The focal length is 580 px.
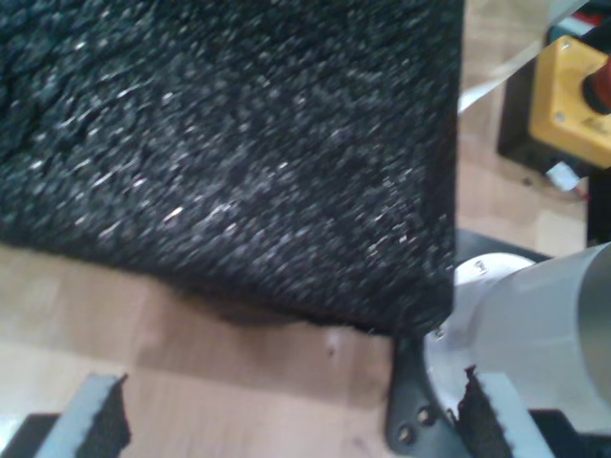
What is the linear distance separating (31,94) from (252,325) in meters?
0.169

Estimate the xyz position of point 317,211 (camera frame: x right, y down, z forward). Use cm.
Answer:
(0.5, -1.0, 25.5)

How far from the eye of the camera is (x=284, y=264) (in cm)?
24.5

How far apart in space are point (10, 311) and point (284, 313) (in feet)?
0.457

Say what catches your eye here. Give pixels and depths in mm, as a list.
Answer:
- yellow button box [573, 95]: 380 mm
- mat [240, 143]: 252 mm

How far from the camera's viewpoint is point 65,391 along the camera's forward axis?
0.295 meters

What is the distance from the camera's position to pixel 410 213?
0.908 ft

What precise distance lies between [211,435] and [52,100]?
0.613 feet

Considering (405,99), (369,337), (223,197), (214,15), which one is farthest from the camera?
(369,337)

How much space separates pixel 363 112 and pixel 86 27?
0.417 ft

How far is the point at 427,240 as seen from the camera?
0.277 meters

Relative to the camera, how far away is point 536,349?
28.9cm

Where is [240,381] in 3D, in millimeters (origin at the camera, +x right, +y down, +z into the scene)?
(-37, 82, 325)

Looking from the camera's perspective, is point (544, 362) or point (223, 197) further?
point (544, 362)

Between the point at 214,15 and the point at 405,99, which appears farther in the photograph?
the point at 405,99

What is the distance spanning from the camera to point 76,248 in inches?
8.93

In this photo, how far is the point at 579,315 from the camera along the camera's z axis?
265mm

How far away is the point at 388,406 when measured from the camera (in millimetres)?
350
